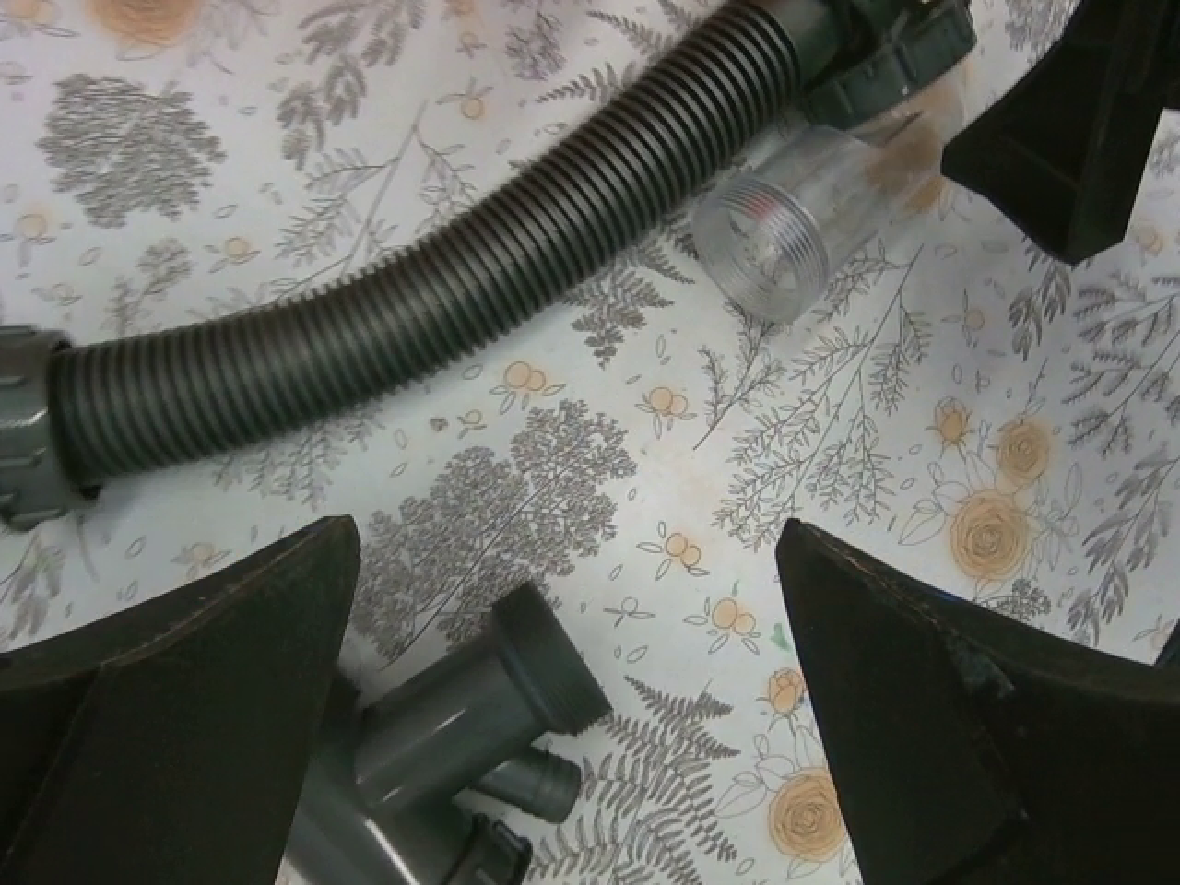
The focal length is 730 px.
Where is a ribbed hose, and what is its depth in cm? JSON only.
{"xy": [194, 391], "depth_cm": 23.2}
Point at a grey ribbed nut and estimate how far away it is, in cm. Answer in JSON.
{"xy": [39, 493], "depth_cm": 21.9}
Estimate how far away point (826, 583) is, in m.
0.124
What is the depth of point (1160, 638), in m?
0.339
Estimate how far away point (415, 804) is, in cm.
23.7
